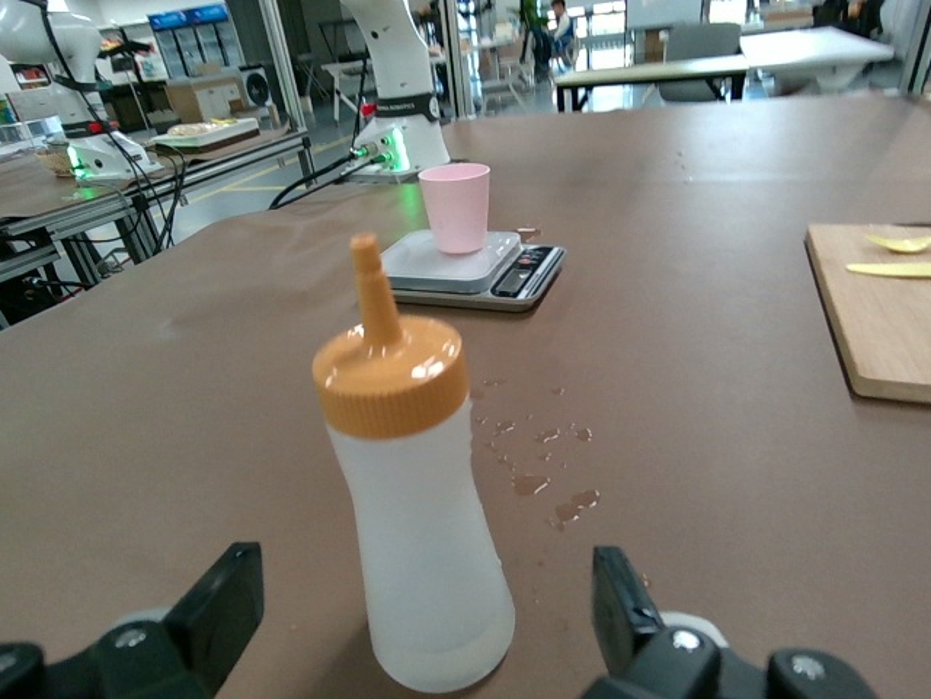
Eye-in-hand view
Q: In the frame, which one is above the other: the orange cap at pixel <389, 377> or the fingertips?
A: The orange cap at pixel <389, 377> appears above the fingertips in the frame.
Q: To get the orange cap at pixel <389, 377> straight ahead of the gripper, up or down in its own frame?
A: It's up in the gripper's frame.
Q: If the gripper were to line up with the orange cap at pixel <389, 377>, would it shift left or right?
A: That's left.
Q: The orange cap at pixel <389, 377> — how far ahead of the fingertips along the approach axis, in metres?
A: Something like 0.019m.
